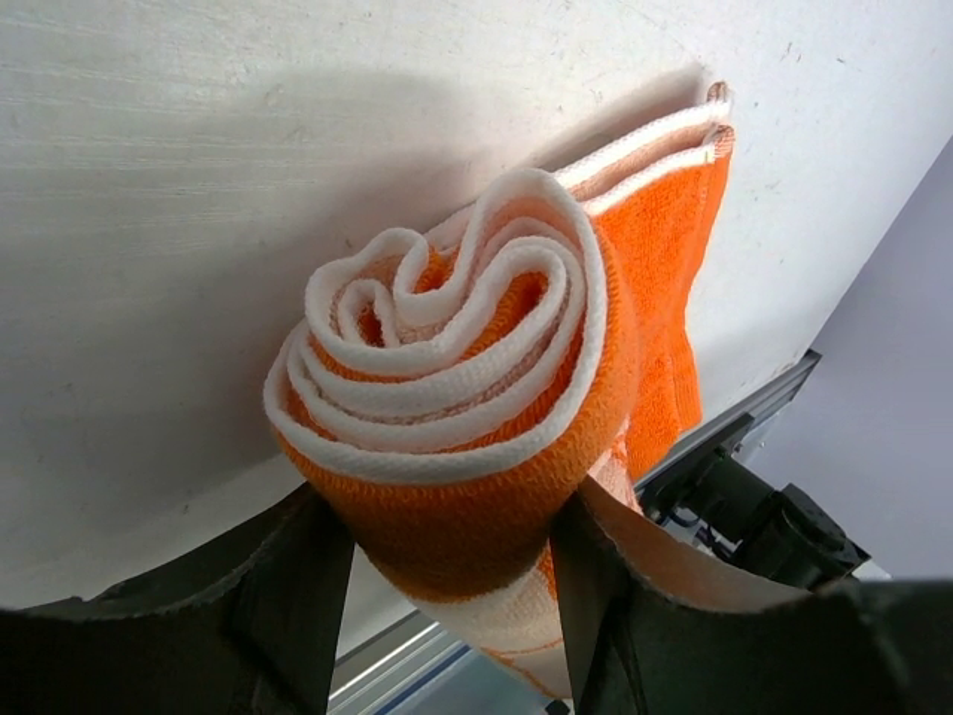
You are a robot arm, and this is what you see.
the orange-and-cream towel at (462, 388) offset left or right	0.4 cm to the right
